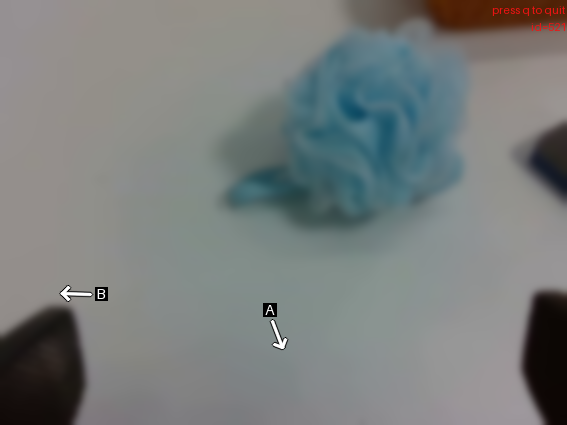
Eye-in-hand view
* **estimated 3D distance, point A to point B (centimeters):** 18.1
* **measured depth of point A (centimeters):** 34.0
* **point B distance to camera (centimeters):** 35.9
